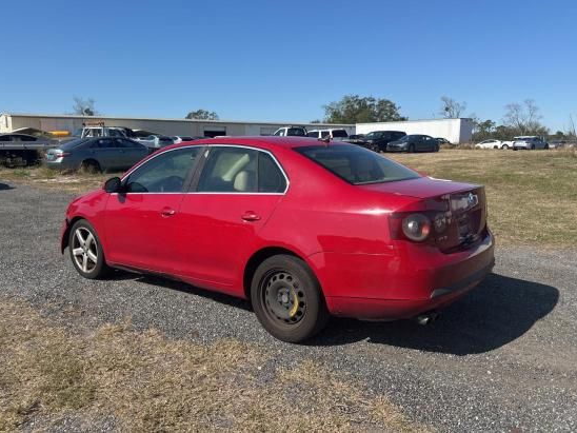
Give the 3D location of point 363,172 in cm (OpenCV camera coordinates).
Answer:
(61, -36, 422)

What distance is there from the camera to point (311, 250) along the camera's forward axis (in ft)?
12.2

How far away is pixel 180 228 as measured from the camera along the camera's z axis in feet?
15.0

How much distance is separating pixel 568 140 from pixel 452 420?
75.9 m

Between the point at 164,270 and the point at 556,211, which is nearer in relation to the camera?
the point at 164,270

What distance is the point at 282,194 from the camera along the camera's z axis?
3994mm

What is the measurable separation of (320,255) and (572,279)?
3.47 meters

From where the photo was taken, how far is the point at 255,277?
4.12m

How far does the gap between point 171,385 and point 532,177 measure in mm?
16433

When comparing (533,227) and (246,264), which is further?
(533,227)

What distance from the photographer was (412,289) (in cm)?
344

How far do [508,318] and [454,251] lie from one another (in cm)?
123

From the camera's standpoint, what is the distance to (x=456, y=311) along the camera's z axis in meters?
4.64

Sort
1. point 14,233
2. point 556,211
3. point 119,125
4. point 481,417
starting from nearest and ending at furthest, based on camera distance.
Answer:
point 481,417 → point 14,233 → point 556,211 → point 119,125

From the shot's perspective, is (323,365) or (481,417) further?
(323,365)

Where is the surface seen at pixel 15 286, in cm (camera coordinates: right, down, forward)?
(-284, 72, 549)

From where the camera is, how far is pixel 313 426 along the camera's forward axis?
2904mm

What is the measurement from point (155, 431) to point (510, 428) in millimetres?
1960

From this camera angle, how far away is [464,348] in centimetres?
389

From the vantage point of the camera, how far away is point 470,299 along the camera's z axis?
492cm

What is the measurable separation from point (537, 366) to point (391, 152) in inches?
1370

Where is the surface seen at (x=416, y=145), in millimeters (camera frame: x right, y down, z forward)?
(9156, -5047, 37211)

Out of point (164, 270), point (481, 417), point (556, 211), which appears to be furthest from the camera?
point (556, 211)
